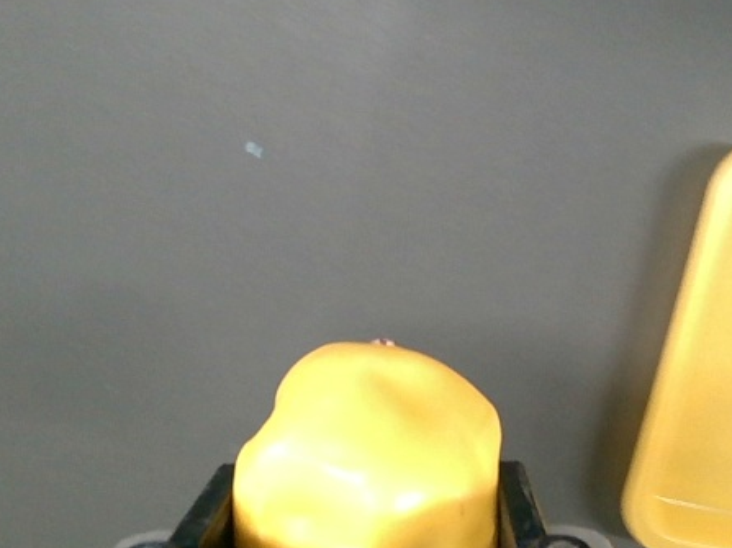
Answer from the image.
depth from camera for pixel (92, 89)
That's 40.5 centimeters.
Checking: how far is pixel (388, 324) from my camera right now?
About 40.9 centimeters from the camera.
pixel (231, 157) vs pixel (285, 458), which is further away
That's pixel (231, 157).
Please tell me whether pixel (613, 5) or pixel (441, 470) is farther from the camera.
Pixel (613, 5) is further away.
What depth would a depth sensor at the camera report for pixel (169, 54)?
Roughly 39.6 centimeters from the viewpoint.
